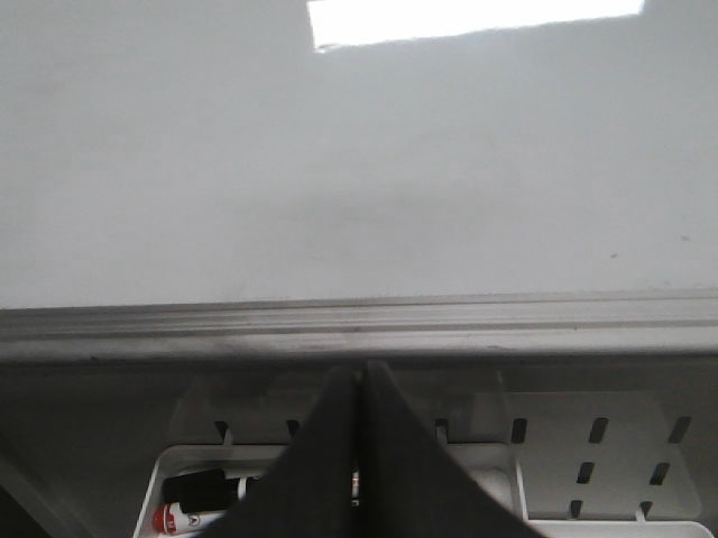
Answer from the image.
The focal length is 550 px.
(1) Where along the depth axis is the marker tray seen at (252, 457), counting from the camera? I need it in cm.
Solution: 30.7 cm.
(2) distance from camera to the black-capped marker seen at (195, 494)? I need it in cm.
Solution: 29.8 cm.
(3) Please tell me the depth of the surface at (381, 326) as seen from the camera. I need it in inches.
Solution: 7.0 in.
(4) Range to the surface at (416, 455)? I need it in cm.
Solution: 7.9 cm.
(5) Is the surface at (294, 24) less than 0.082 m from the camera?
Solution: No.
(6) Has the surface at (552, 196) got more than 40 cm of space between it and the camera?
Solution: No.
